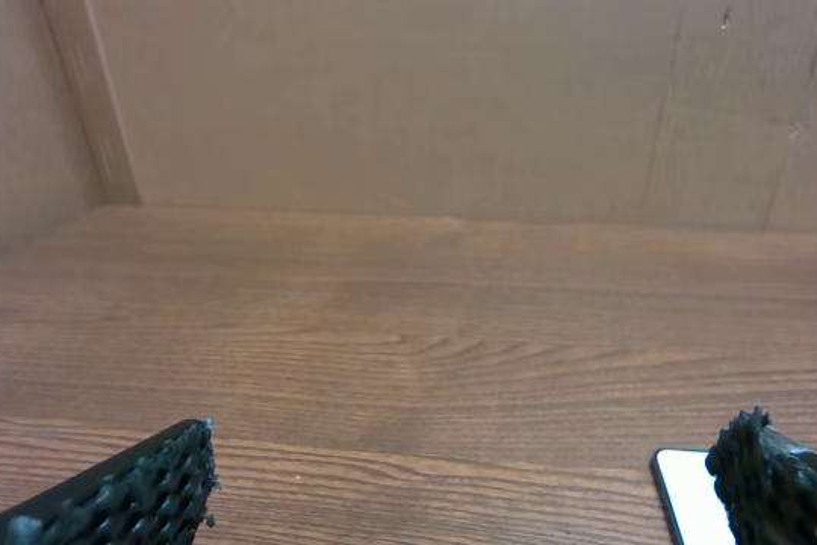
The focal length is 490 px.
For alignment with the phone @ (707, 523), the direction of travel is right.
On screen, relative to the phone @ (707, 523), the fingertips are higher.
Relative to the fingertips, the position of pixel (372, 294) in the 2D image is higher.
